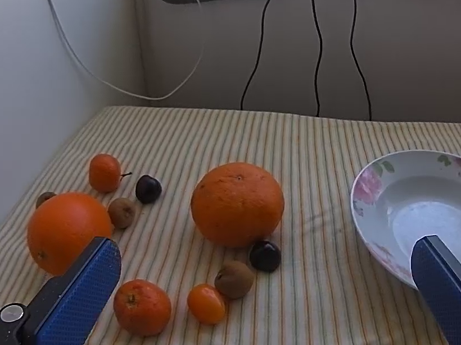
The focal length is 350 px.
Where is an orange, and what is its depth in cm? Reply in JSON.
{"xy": [237, 205], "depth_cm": 24.8}
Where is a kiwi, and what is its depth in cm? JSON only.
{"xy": [234, 280], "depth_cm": 22.0}
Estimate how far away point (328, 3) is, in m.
0.50
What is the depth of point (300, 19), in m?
0.52
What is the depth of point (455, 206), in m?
0.30
